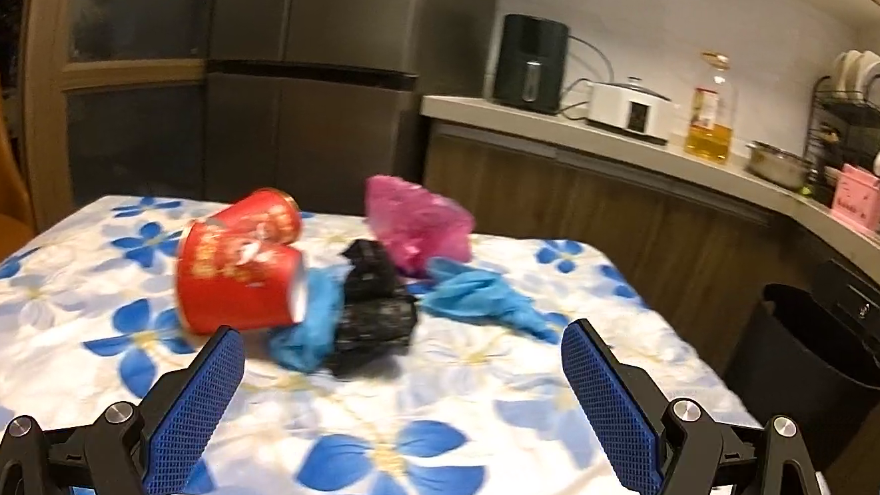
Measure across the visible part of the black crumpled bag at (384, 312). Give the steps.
True size ≈ 5.3 cm
Opposite edges: (342, 306), (417, 317)
Size in the image = √((417 − 342)² + (317 − 306)²) = 76 px
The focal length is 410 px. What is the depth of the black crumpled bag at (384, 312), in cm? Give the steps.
Distance from the camera = focal length × true size / size in the image = 410 × 5.3 / 76 = 28.6 cm
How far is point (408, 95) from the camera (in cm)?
91.2
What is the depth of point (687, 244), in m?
0.795
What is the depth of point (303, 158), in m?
1.038
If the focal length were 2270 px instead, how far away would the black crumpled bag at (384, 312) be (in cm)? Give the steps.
Distance from the camera = focal length × true size / size in the image = 2270 × 5.3 / 76 = 158.3 cm
